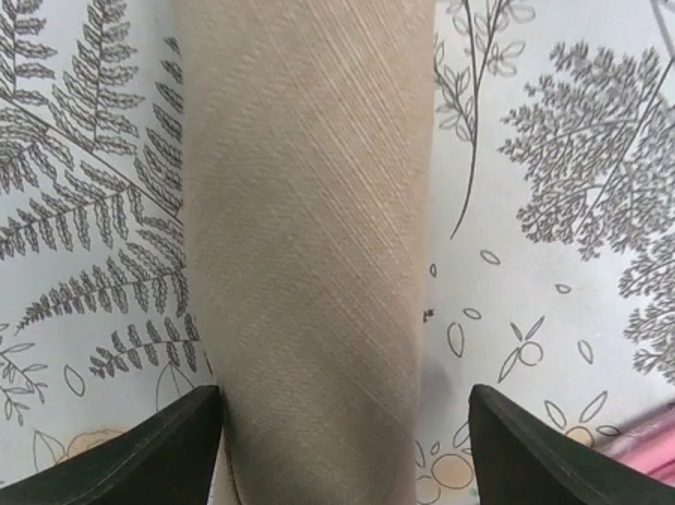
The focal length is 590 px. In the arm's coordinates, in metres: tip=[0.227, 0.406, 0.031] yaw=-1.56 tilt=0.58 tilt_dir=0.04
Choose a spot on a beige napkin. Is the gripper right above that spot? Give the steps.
Beige napkin: at (306, 51)
Going straight down, the gripper lands at: (343, 400)
Error right in the picture ≈ -0.005 m
Error up in the picture ≈ 0.077 m
Picture right, in the arm's axes = (cos(yaw), sin(yaw)) = (cos(-1.56), sin(-1.56)) = (0.011, -1.000)
Picture up, in the arm's axes = (-sin(yaw), cos(yaw)) = (1.000, 0.011)
Move = error right · picture right + error up · picture up = -0.005 · (0.011, -1.000) + 0.077 · (1.000, 0.011) = (0.077, 0.006) m
Goal = tip + move = (0.227, 0.406) + (0.077, 0.006) = (0.304, 0.412) m
Length of the move = √(0.077² + 0.006²) = 0.077 m
Lined up (within 0.02 m)? 0.077 ≥ 0.02, so no
